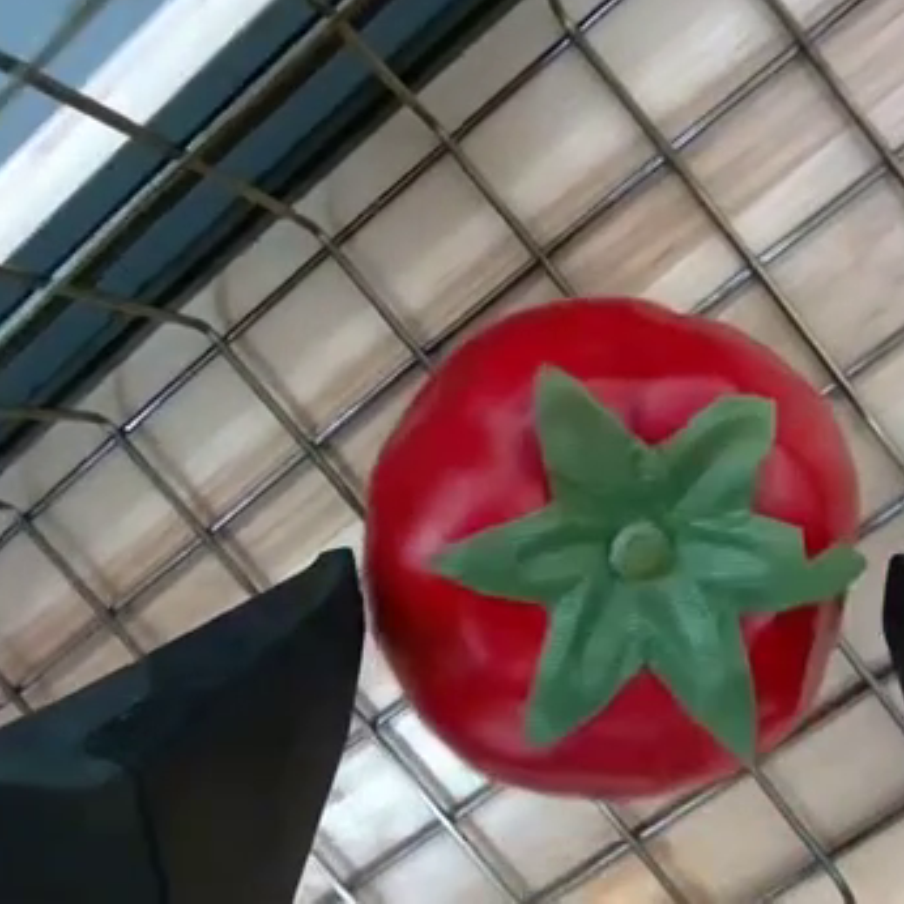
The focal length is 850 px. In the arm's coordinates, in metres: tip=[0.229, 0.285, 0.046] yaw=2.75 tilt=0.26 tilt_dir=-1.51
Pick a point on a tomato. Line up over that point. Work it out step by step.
Tomato: at (612, 544)
Going straight down, the gripper lands at: (631, 589)
Error right in the picture ≈ -0.003 m
Error up in the picture ≈ 0.009 m
Picture right, in the arm's axes = (cos(yaw), sin(yaw)) = (cos(2.75), sin(2.75)) = (-0.924, 0.382)
Picture up, in the arm's axes = (-sin(yaw), cos(yaw)) = (-0.382, -0.924)
Move = error right × picture right + error up × picture up = -0.003 × (-0.924, 0.382) + 0.009 × (-0.382, -0.924) = (-0.001, -0.009) m
Target = tip + move = (0.229, 0.285) + (-0.001, -0.009) = (0.228, 0.276) m
Distance to move = √((-0.001)² + (-0.009)²) = 0.009 m
Lined up before the move (within 0.02 m)? 0.009 < 0.02, so yes
